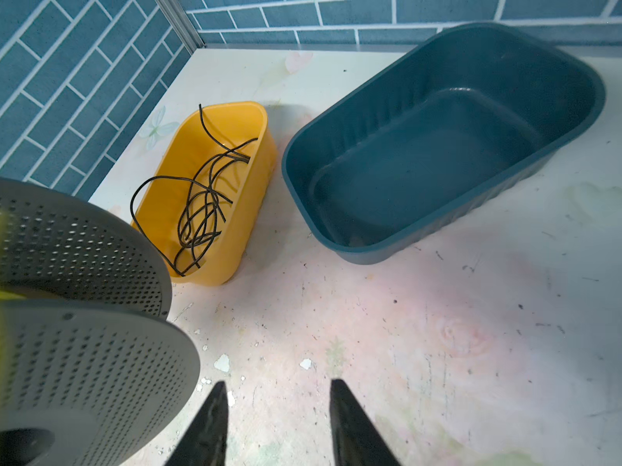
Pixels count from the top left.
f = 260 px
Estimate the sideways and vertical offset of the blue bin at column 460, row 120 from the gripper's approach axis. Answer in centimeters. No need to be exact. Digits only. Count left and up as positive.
(-21, +7)

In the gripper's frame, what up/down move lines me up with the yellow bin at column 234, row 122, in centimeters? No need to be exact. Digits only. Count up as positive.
+6

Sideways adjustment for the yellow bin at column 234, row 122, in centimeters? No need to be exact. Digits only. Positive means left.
+6

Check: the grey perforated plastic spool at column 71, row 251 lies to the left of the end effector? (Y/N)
Y

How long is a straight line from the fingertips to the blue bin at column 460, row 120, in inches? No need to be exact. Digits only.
13

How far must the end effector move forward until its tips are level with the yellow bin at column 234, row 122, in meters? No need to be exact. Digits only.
0.37

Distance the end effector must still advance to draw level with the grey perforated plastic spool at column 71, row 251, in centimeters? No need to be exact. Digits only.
6

